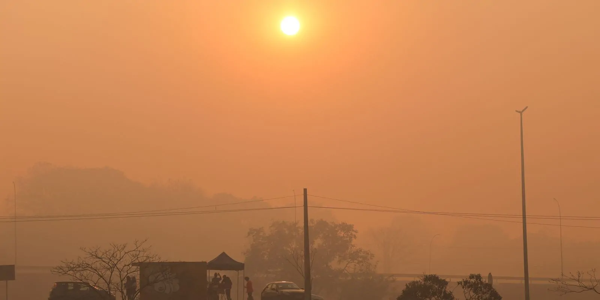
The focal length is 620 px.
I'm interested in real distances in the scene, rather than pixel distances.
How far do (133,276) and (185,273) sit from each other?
2.81m

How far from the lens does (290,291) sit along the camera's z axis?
127ft

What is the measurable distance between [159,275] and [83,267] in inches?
157

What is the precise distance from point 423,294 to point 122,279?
1405 centimetres

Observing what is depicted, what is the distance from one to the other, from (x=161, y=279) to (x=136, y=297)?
207cm

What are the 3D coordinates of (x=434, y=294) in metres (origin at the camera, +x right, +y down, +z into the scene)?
(6.42, 6.89, 29.53)

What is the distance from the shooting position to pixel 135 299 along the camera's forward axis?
1288 inches

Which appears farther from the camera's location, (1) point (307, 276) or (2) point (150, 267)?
(1) point (307, 276)

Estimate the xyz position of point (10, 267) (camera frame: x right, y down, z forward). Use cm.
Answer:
(-2215, 899, 4725)

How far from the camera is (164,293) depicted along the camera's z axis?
104 feet

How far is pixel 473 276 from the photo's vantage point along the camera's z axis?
3069 centimetres

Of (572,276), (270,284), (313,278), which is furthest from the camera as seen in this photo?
(313,278)

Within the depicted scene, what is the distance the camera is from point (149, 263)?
31031 millimetres

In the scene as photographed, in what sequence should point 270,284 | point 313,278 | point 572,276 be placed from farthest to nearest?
point 313,278 → point 270,284 → point 572,276

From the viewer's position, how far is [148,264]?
31.0 m

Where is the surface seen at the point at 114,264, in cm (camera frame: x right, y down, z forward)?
(-810, 501, 2703)

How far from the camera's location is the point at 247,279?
129 ft

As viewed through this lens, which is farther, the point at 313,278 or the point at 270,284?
the point at 313,278

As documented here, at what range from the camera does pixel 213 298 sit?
124 feet

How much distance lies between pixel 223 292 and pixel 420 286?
1481cm

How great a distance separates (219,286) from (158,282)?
304 inches

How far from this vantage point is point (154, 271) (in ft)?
101

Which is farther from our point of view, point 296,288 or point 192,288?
point 296,288
